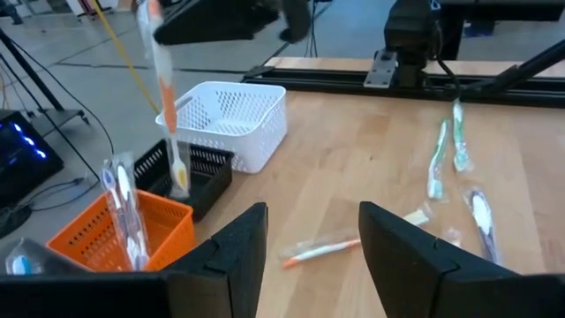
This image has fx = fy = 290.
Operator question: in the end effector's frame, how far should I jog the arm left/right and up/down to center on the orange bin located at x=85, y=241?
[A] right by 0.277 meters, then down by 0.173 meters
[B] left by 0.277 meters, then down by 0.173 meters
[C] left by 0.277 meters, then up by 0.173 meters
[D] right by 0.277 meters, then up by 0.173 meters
[B]
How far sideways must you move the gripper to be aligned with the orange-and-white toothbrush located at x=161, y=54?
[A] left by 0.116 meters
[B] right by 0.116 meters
[A]
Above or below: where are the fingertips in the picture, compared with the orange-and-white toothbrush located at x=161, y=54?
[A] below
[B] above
[A]
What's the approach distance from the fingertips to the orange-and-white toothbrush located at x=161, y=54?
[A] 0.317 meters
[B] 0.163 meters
[B]
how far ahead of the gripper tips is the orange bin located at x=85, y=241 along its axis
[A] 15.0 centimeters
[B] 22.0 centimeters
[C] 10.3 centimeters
[B]
